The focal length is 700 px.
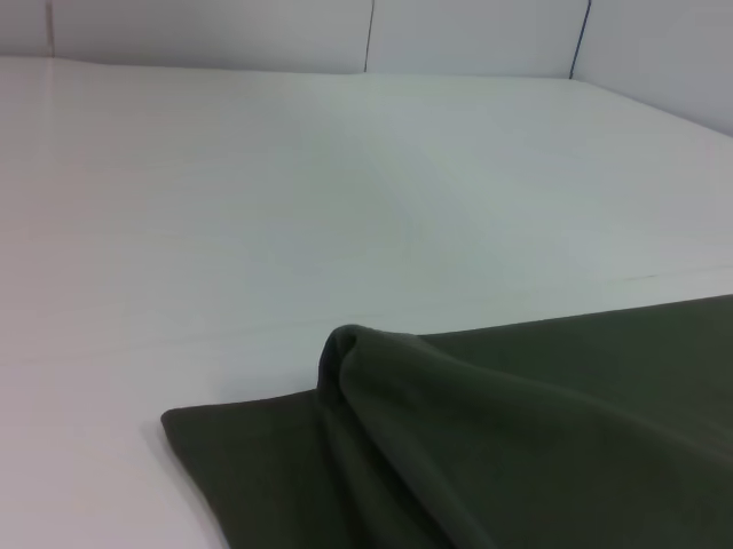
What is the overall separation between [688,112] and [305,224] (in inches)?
29.03

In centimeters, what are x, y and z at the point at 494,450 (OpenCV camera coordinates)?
(5.7, 7.3, 29.7)

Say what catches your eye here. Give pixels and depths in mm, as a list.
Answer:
- shirt (515, 446): 301 mm

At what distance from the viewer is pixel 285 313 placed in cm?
37.4

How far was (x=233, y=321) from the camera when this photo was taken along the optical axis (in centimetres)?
36.1

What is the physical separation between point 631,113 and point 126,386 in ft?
2.809

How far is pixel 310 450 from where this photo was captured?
281mm

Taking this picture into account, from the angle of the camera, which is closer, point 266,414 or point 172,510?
point 172,510

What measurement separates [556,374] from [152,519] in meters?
0.208

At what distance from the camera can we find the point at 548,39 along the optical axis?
108.9 cm

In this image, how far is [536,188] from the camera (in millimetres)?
623

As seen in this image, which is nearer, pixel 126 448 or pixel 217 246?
pixel 126 448

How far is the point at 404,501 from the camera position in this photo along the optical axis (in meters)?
0.263

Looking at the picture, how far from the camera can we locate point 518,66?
1085 mm

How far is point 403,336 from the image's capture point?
1.165 feet

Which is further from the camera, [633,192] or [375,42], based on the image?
[375,42]

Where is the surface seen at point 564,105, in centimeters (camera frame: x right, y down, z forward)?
(27.7, -23.7, 95.4)

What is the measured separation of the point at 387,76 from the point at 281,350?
703 millimetres
